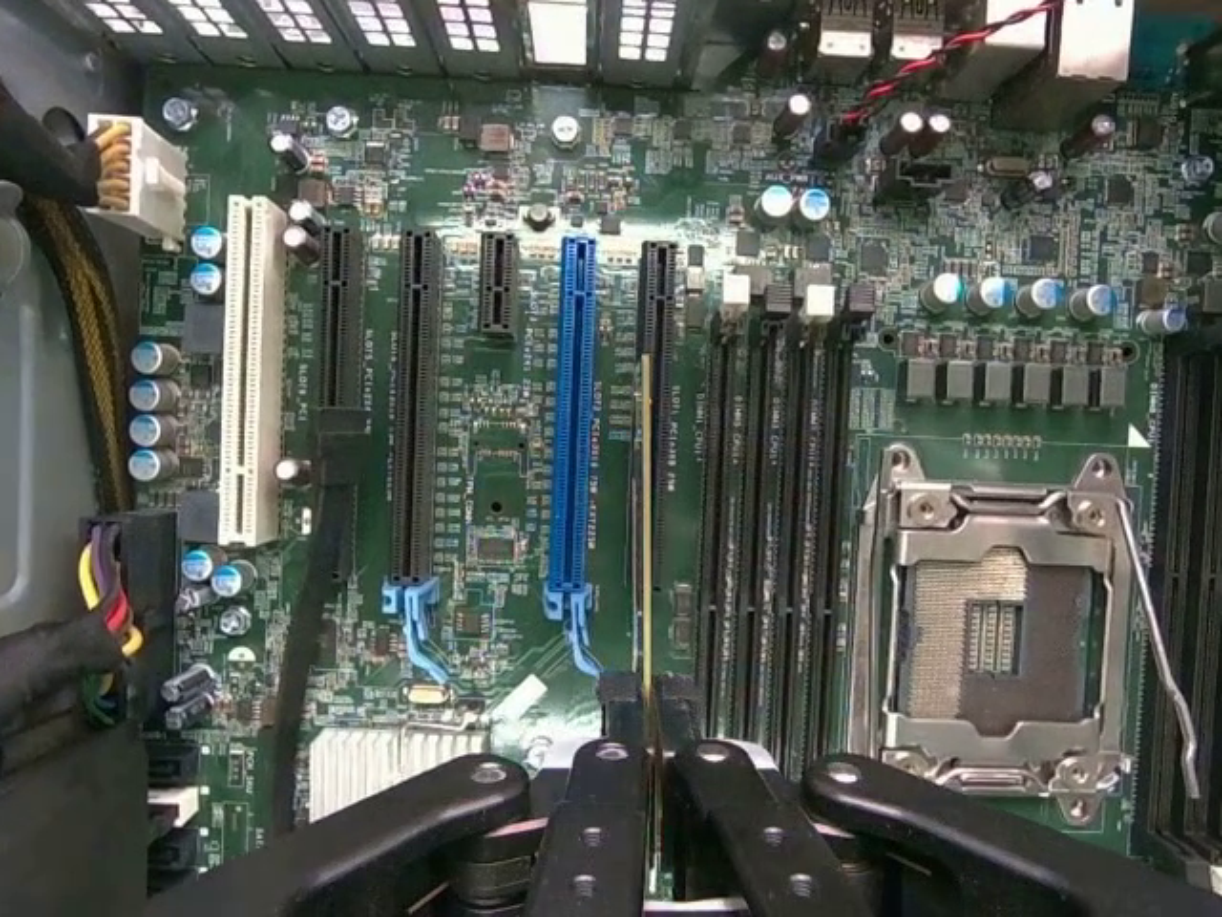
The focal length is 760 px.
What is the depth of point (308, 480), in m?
0.193
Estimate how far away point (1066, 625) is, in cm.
20.2
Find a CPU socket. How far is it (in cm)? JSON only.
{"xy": [995, 587], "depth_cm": 20.1}
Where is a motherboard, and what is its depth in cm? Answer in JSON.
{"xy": [753, 419], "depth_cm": 19.6}
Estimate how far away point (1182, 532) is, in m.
0.202
